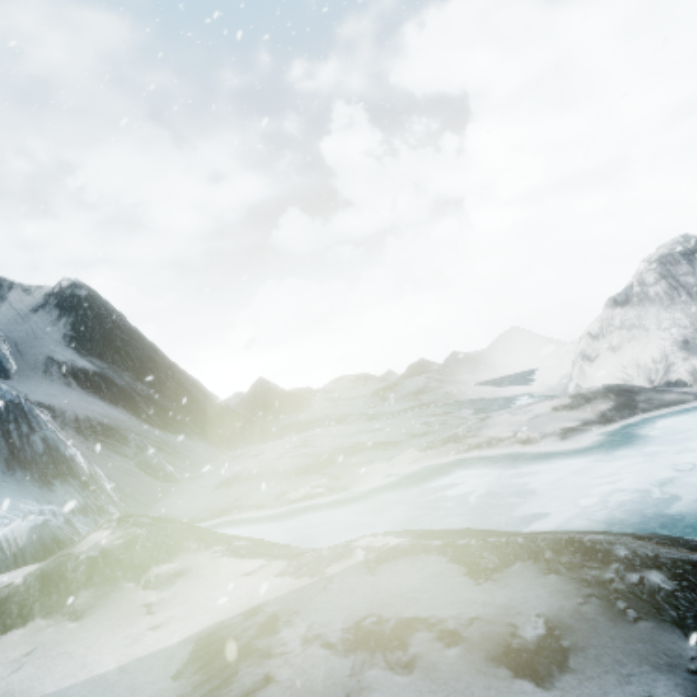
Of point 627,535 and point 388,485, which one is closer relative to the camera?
point 627,535

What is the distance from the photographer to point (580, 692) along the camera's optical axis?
12.2 ft

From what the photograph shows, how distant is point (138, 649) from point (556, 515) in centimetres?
701

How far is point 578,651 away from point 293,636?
233cm

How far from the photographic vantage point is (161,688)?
5.01 metres

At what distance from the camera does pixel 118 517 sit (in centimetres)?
1005

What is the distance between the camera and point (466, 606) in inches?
191

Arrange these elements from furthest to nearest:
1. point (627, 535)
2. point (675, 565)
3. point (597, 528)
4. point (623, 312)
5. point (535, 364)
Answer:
point (535, 364) > point (623, 312) > point (597, 528) > point (627, 535) > point (675, 565)

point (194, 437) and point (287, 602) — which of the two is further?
point (194, 437)

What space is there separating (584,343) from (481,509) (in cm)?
1520

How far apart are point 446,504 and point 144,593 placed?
6837 millimetres

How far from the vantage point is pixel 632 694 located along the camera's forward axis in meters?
3.61

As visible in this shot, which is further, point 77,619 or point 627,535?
point 77,619

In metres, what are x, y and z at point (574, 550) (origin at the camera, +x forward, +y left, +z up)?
(5.23, -1.98, -1.81)

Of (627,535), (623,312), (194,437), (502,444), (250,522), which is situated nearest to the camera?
(627,535)

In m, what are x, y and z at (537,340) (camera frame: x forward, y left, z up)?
(55.99, -17.01, 0.33)

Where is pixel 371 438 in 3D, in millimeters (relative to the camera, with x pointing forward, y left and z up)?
(22880, -838, -3627)

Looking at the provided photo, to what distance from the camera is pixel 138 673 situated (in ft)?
17.8

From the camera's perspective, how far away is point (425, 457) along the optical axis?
53.9 feet

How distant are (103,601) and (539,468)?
9548 millimetres

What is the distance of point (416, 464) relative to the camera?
15.9 m

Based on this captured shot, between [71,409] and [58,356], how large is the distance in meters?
4.42

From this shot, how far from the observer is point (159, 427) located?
24.4 m
